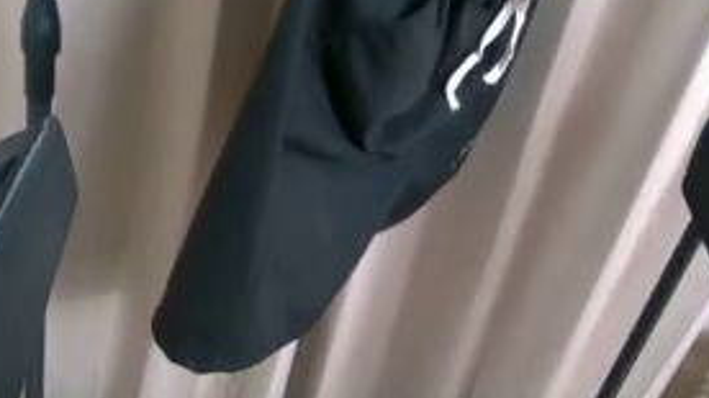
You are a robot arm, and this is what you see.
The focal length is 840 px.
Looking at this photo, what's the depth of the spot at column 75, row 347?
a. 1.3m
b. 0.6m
a.

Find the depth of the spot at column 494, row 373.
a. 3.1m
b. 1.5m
b.

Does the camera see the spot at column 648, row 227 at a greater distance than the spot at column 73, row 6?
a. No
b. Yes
b.

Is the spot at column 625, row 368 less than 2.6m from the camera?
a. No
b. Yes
b.

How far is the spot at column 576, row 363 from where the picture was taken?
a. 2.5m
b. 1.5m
b.

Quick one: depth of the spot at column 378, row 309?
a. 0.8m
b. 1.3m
b.

